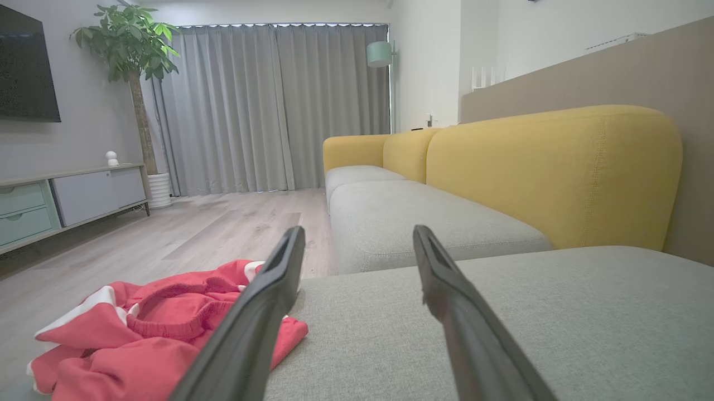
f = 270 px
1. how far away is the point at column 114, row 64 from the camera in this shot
245 cm
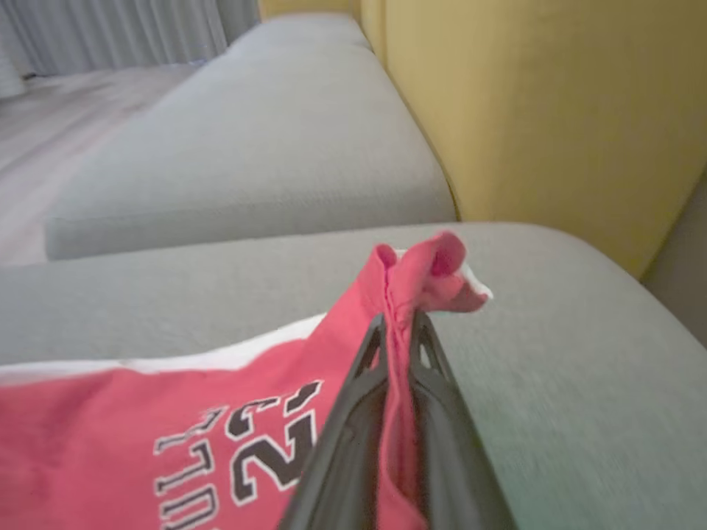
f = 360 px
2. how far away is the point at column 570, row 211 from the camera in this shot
45 cm
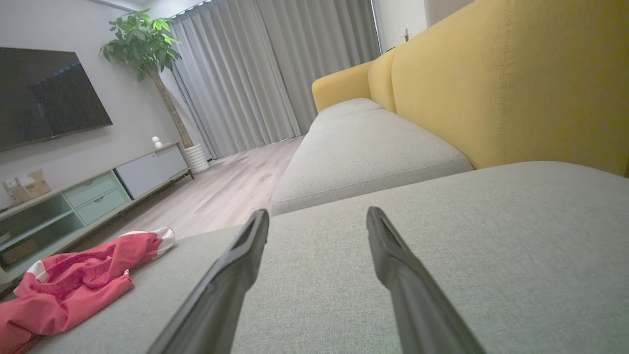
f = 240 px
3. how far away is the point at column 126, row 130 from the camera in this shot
264 cm
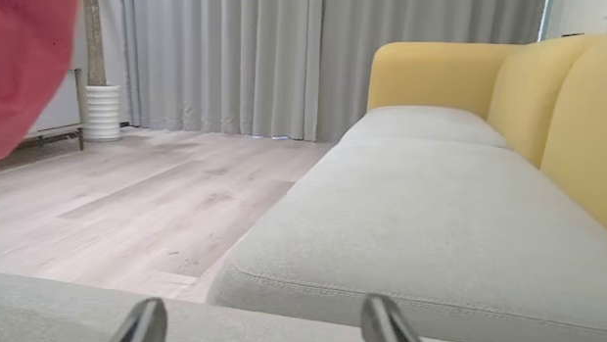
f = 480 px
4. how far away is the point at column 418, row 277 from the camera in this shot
55 cm
